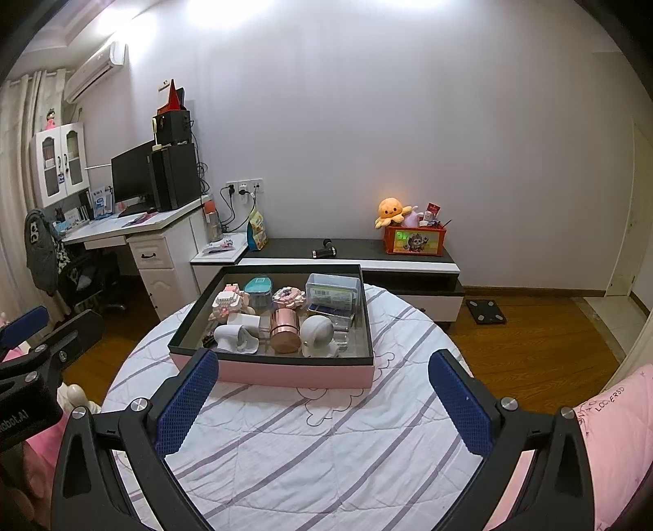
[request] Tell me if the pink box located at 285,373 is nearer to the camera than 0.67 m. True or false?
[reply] true
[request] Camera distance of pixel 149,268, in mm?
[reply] 1169 mm.
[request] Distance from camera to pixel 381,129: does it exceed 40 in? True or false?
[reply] true
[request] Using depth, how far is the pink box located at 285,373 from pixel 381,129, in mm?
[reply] My estimate is 1371 mm.
